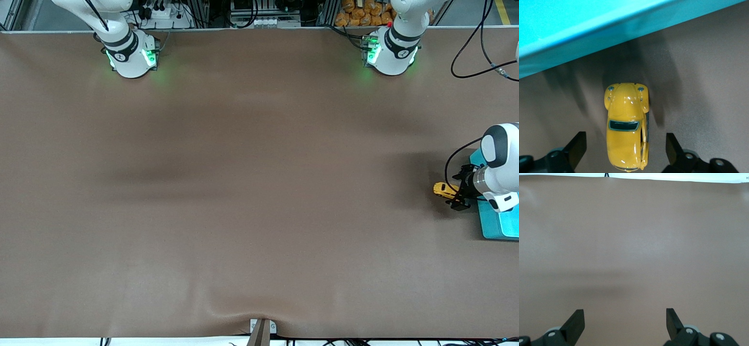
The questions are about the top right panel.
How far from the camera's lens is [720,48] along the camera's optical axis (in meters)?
0.139

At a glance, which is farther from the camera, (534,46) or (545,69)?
(545,69)

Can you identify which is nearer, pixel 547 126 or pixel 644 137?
pixel 644 137

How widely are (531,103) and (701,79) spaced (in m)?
0.217

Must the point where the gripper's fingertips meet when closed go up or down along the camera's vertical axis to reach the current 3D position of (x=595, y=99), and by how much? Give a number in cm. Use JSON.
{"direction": "up", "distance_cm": 4.8}

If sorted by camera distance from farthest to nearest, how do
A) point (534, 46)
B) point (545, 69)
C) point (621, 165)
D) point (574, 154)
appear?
point (545, 69) → point (621, 165) → point (574, 154) → point (534, 46)

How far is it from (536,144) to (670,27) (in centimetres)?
23.6

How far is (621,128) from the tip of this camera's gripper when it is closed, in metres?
0.034

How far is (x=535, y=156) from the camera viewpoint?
0.674 feet

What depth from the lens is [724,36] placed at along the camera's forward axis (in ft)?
0.448

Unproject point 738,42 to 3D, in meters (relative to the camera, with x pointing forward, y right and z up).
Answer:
(0.136, 0.101, 0.045)

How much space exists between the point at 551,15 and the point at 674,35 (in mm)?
137

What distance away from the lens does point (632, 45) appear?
0.499 ft

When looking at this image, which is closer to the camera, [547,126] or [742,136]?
[742,136]

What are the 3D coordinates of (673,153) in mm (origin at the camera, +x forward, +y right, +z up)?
(122, 34, -58)

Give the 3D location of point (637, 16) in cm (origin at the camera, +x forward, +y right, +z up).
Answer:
(7.8, 0.1, 4.0)

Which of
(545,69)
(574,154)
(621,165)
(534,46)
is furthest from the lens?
(545,69)

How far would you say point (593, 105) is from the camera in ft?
0.571

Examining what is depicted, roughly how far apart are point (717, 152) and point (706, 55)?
0.113m

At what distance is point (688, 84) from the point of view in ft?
0.497

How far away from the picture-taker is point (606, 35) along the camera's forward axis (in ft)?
0.328

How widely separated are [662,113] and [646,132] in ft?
0.094

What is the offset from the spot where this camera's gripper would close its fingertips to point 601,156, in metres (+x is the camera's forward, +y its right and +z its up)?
(0.024, -0.035, -0.031)

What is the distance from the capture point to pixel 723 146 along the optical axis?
0.160 meters

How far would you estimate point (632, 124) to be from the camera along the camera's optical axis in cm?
13.9

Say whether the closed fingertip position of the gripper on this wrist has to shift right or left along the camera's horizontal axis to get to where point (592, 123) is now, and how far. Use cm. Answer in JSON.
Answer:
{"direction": "left", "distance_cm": 4.5}

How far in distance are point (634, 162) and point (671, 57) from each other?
0.116m
